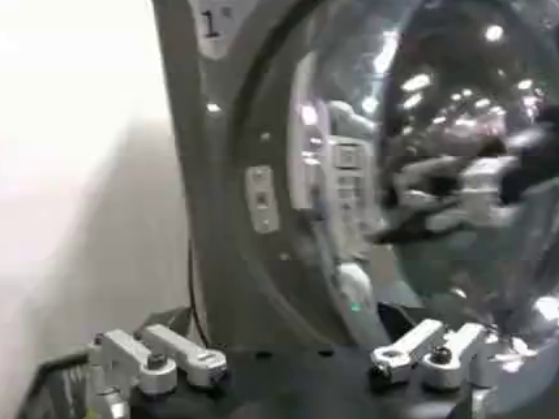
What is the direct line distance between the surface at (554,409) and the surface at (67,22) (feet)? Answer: around 4.9ft
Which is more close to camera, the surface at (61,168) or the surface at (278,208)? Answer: the surface at (278,208)
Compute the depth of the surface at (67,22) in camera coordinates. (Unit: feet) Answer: around 4.2ft
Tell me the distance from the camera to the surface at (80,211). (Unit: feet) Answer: around 4.2ft
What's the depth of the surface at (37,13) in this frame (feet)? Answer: around 4.1ft
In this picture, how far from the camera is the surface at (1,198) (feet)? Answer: around 4.0ft
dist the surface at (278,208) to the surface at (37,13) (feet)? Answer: around 3.8ft
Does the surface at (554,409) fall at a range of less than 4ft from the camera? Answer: yes
